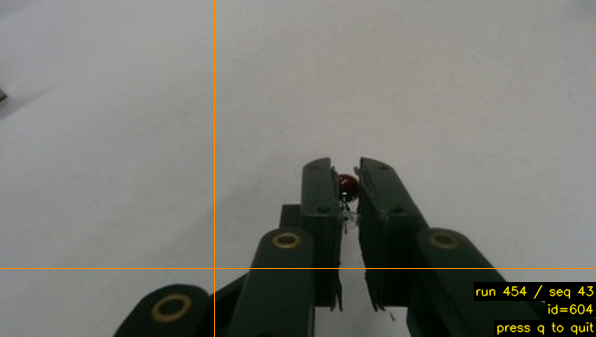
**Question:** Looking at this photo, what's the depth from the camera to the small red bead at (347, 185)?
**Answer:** 93 mm.

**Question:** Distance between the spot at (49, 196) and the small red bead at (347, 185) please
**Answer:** 111 mm.

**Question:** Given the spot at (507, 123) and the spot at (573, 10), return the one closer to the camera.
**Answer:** The spot at (507, 123).

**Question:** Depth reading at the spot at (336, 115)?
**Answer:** 152 mm.

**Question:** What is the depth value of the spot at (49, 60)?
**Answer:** 158 mm.

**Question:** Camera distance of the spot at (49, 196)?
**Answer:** 129 mm.

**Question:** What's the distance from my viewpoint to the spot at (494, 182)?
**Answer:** 141 mm.

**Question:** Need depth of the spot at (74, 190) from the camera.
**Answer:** 130 mm.

